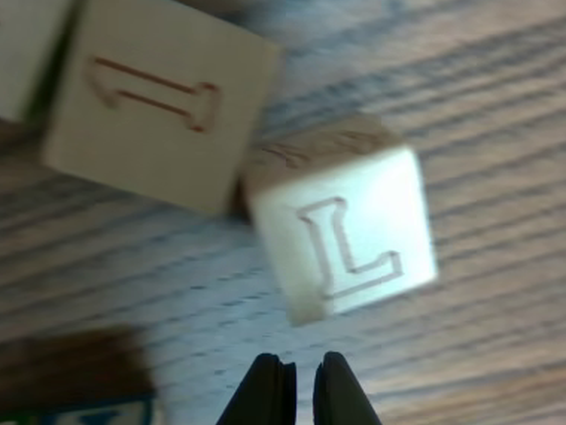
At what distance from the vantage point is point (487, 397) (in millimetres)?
153

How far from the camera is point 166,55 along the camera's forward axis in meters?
0.072

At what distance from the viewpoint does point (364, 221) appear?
0.088 m

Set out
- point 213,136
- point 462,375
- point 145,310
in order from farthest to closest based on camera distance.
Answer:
point 462,375 → point 145,310 → point 213,136

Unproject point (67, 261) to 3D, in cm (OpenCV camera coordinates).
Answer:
(-5.1, 1.2, 11.4)

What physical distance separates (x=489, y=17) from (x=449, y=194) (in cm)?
4.2

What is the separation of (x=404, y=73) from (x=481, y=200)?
4.0 centimetres

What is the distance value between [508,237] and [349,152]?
68 millimetres

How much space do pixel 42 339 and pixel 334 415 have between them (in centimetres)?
8.5

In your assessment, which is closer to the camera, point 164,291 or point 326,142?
point 326,142

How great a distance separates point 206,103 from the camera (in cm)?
7.5

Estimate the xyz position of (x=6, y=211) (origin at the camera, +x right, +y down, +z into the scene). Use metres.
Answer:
(-0.061, 0.000, 0.107)

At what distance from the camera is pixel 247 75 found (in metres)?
0.075

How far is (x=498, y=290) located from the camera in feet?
0.449

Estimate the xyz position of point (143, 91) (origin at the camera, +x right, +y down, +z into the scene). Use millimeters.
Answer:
(-21, -18, 73)

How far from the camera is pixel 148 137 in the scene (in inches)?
2.99

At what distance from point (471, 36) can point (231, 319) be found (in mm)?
90

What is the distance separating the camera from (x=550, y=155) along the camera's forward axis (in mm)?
123

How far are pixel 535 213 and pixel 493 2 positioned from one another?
5.7 cm

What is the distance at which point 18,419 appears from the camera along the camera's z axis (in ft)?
0.411

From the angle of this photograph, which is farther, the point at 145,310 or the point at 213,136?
the point at 145,310

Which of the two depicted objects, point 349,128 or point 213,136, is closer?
point 213,136

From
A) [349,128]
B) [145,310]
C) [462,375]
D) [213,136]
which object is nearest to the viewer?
[213,136]
